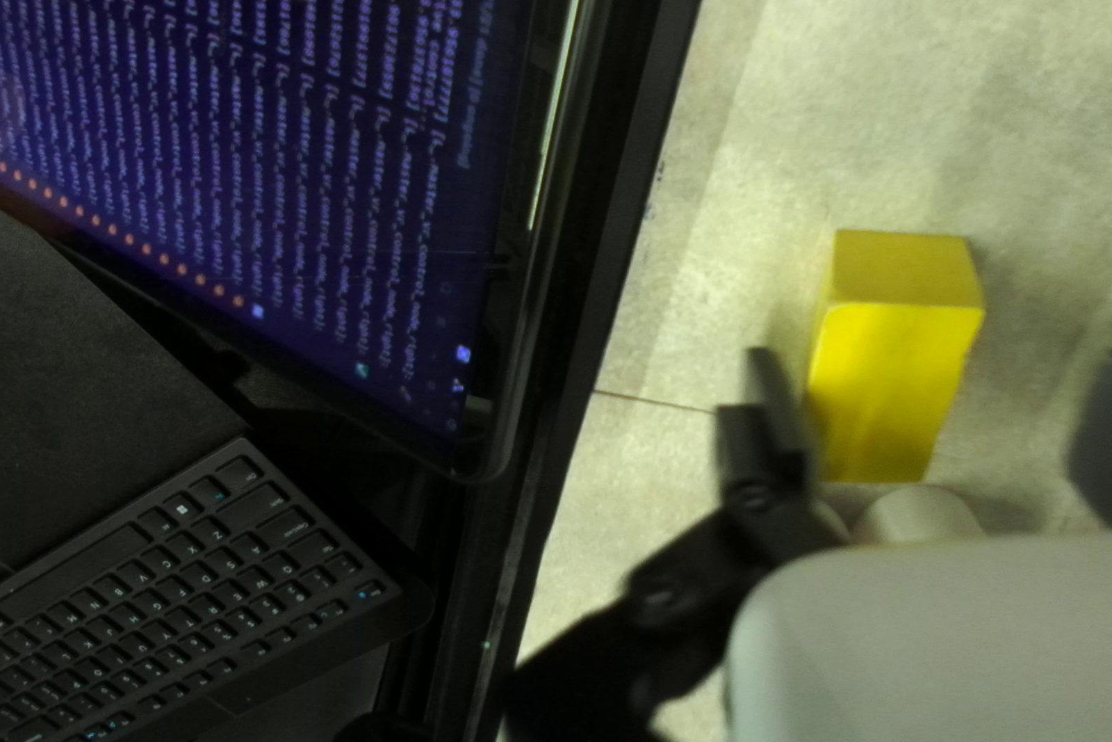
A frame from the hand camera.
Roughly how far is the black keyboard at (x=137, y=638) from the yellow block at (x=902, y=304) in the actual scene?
49.2 centimetres
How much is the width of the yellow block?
2.9 centimetres
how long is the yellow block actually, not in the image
5.3 centimetres
